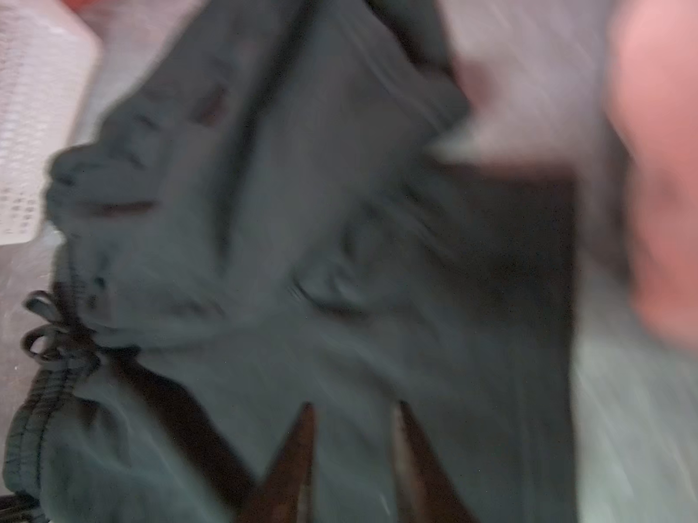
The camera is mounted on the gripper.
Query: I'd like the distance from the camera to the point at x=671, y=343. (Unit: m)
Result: Somewhere near 0.131 m.
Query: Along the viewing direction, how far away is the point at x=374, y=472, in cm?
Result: 17.6 cm from the camera.
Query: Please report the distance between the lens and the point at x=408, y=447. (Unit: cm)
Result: Somewhere near 7.4 cm.
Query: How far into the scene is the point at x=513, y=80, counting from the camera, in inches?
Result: Somewhere near 6.5 in.
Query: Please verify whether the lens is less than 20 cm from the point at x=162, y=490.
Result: Nope.
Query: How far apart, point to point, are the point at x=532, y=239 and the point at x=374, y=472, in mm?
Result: I get 152 mm.
